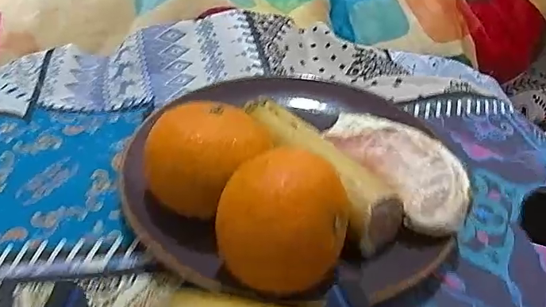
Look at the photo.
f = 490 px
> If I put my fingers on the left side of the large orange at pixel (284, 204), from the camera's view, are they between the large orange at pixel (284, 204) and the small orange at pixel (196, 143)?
yes
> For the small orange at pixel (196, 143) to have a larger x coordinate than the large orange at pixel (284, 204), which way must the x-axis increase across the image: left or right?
left
